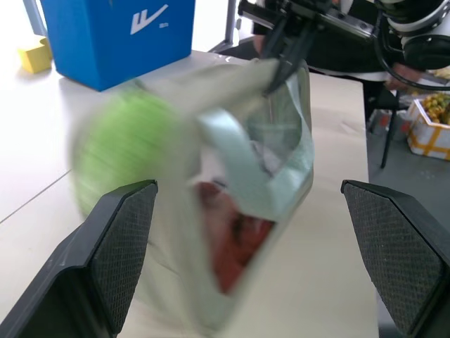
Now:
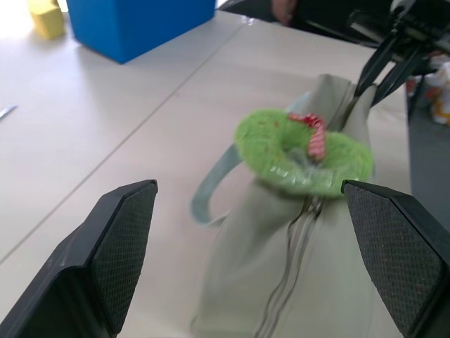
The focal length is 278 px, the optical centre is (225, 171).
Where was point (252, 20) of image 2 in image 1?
[229, 57]
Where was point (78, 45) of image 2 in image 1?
[61, 77]
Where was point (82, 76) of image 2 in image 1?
[61, 101]
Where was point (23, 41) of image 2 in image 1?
[9, 75]
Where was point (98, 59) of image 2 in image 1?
[78, 88]
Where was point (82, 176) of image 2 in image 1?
[49, 182]
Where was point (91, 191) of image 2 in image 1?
[55, 194]
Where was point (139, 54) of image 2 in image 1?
[117, 84]
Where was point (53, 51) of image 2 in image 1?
[36, 81]
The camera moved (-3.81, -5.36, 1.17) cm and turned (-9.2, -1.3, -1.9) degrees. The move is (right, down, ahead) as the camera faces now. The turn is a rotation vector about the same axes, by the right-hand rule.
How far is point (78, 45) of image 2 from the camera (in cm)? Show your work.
Same point in image 1: (61, 77)
Lens distortion: small
With the camera's turn undone = (61, 77) rotated by (9.2, 1.3, 1.9) degrees = (62, 20)
Parallax in y = 20 - 45 = -25 px
Pixels from centre = 20 - 171 = -151 px
Depth = (focal length * move down - pixels from centre * move ahead) / parallax = (278 * (-5.36) - (-151) * 1.17) / (-25) = (-1490.08 - (-176.67)) / (-25) = -1313.41 / (-25) = 52.5 cm
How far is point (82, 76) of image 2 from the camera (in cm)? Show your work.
Same point in image 1: (61, 101)
Lens distortion: small
With the camera's turn undone = (61, 101) rotated by (9.2, 1.3, 1.9) degrees = (64, 47)
Parallax in y = 47 - 76 = -29 px
Pixels from centre = 47 - 171 = -124 px
Depth = (focal length * move down - pixels from centre * move ahead) / parallax = (278 * (-5.36) - (-124) * 1.17) / (-29) = (-1490.08 - (-145.08)) / (-29) = -1345 / (-29) = 46.4 cm
